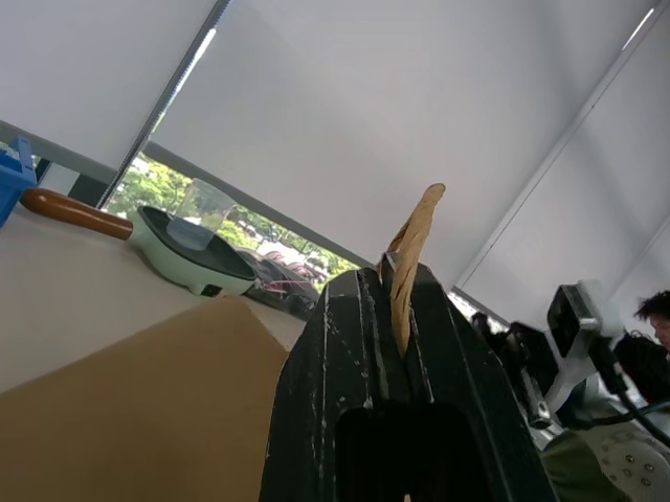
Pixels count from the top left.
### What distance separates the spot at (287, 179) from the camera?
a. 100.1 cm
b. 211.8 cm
a. 100.1 cm

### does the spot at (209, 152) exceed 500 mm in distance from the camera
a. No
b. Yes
b. Yes

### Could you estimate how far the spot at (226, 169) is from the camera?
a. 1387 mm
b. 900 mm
b. 900 mm

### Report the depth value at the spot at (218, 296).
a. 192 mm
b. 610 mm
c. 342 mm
b. 610 mm

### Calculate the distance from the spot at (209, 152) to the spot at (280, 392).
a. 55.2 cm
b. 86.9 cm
b. 86.9 cm

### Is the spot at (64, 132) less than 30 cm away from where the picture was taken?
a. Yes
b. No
b. No

